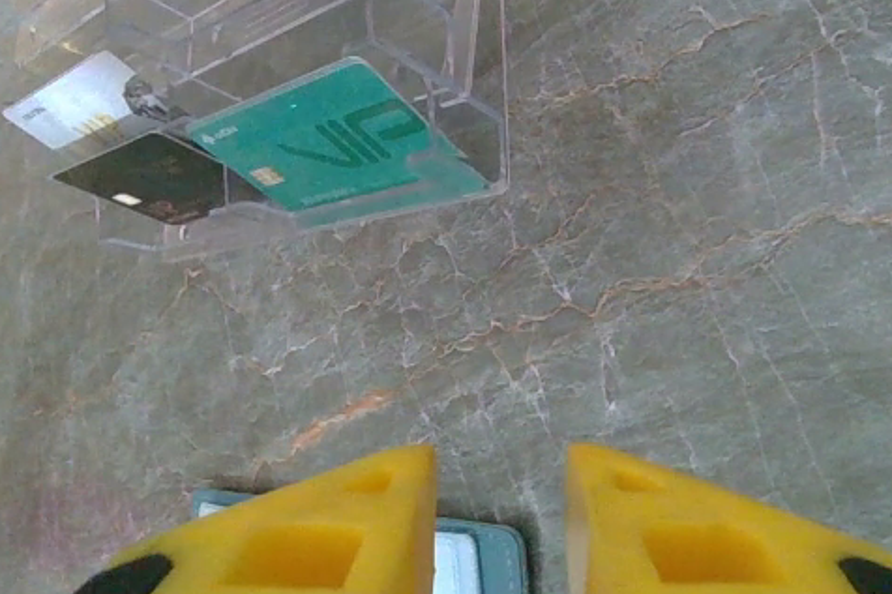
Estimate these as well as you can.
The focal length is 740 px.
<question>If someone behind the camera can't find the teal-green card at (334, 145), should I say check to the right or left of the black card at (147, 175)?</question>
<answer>Right</answer>
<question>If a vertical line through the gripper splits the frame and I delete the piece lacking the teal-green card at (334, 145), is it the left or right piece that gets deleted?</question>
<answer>Right</answer>
